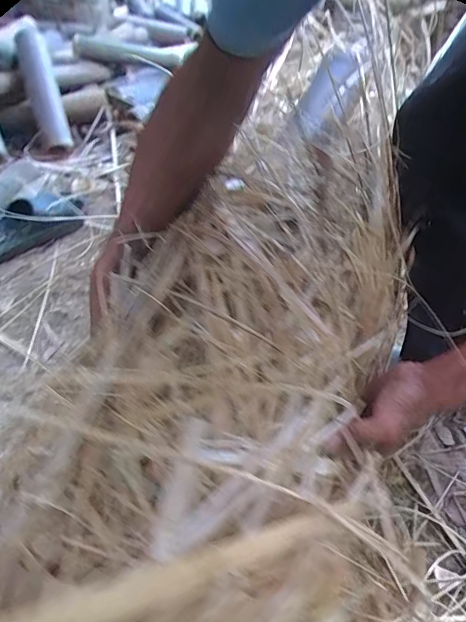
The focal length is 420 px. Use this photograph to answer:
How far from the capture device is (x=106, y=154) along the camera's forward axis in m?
1.147

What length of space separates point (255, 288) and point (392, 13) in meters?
0.497

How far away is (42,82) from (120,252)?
102.6 cm

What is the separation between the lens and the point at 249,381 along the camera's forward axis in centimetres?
30.4

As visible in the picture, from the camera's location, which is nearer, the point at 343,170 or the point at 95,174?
the point at 343,170

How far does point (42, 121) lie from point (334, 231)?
1.015 m

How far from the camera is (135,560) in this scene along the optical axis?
0.834 ft

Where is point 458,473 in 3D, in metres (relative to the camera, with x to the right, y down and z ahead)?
(0.332, 0.239, 0.625)

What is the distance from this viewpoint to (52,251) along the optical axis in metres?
0.885

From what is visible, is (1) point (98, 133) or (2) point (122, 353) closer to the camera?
(2) point (122, 353)

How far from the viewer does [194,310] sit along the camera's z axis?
32.6 cm

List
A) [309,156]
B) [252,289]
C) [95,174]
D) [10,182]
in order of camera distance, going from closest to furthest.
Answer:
1. [252,289]
2. [309,156]
3. [10,182]
4. [95,174]

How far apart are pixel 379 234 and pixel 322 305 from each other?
11.3cm

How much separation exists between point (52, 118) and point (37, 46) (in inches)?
9.77

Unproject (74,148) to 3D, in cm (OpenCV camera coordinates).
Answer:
(-43.5, -44.5, 116.2)

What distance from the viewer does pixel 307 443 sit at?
289 mm

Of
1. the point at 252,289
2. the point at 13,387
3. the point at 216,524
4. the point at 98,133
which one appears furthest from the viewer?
the point at 98,133

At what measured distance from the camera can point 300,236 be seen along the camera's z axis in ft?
1.280

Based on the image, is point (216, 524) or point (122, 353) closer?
point (216, 524)

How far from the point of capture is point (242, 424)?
0.290 metres

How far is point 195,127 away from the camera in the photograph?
15.48 inches

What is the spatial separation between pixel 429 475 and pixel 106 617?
53.8 centimetres

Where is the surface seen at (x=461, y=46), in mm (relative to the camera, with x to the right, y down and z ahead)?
(222, -257, 412)
